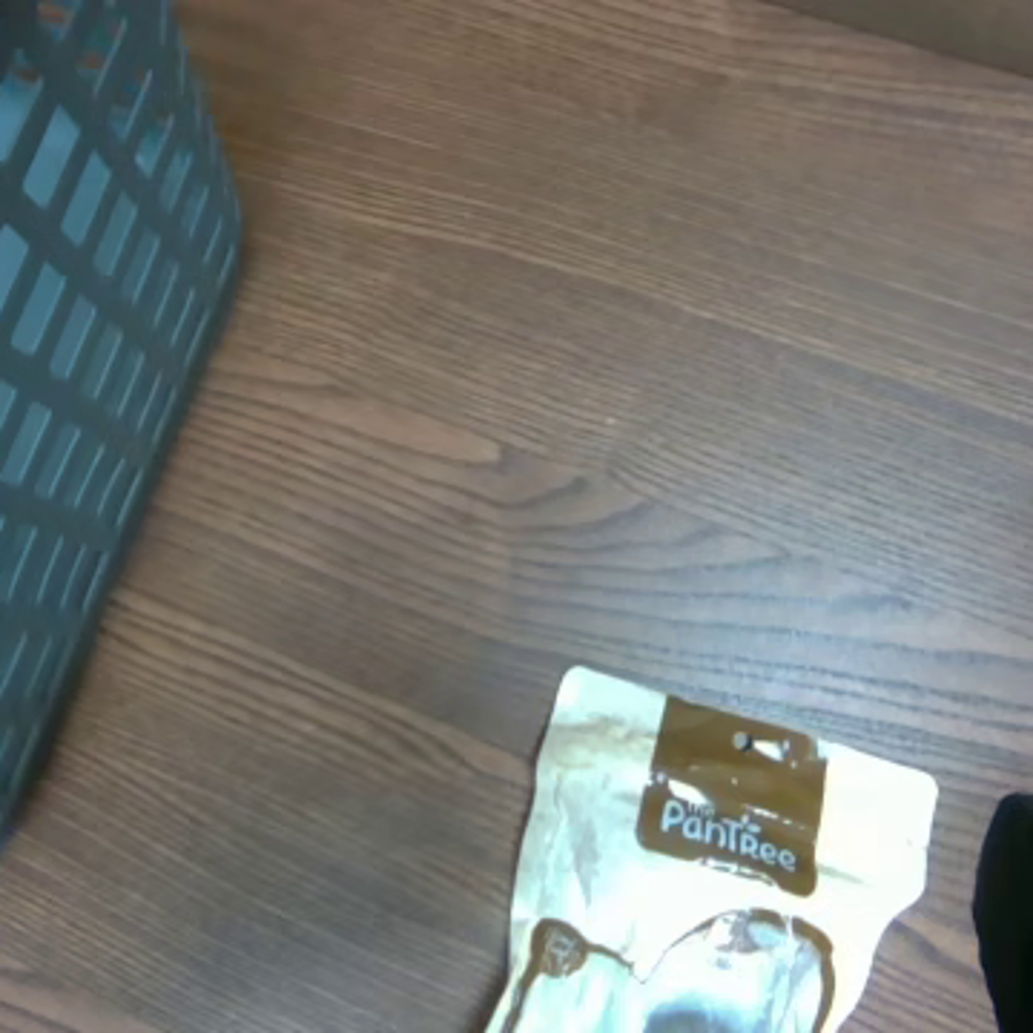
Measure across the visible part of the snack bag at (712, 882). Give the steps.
Physical size ≈ 15.0 cm
Edges: (522, 847), (894, 917)
Size in pixels = √((894 - 522)² + (917 - 847)²) = 379 px
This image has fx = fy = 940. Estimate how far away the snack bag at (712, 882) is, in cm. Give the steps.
Depth = focal length × physical size / size in pixels = 940 × 15.0 / 379 = 37.2 cm
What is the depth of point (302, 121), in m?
0.458
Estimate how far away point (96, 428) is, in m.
0.328
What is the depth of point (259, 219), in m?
0.450
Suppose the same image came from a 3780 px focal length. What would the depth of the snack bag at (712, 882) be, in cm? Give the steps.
Depth = focal length × physical size / size in pixels = 3780 × 15.0 / 379 = 149.6 cm
